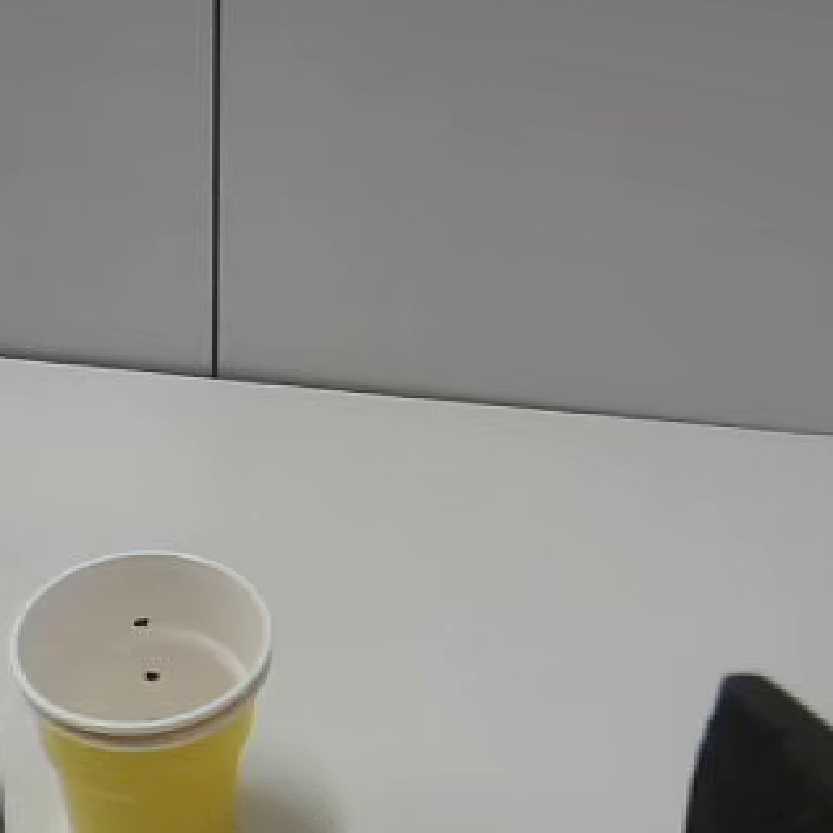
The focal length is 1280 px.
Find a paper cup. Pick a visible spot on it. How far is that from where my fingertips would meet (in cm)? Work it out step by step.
Where the fingertips would meet: at (354, 795), depth: about 12.1 cm
Paper cup: at (142, 645), depth: about 38.5 cm
Ahead = object depth - fingertip depth = 38.5 - 12.1 = 26.4 cm
Right of the fingertips: about -6.6 cm
Down from the fingertips: about 1.0 cm
Distance = sqrt(ahead^2 + right^2 + down^2) = sqrt(26.4^2 + (-6.6)^2 + 1.0^2) = 27.2 cm
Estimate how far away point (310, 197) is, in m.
0.565
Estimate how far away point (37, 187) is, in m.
0.573
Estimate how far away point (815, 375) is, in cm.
59.8
